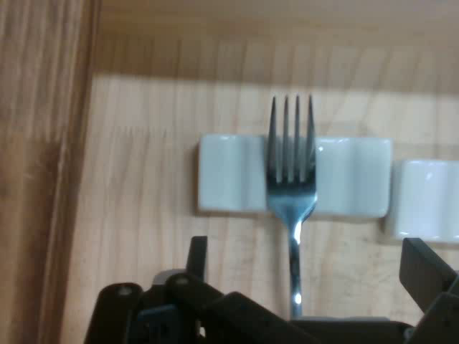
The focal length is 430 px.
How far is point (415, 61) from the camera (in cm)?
26.7
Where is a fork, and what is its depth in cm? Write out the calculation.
Position in the image: (290, 168)
Edges: (269, 207), (314, 206)
Span in pixels = √((314 − 269)² + (207 − 206)²) = 45 px
True span ≈ 2.5 cm
Depth = focal length × true span / span in pixels = 430 × 2.5 / 45 = 23.9 cm
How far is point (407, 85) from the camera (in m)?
0.266
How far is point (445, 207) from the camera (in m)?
0.239
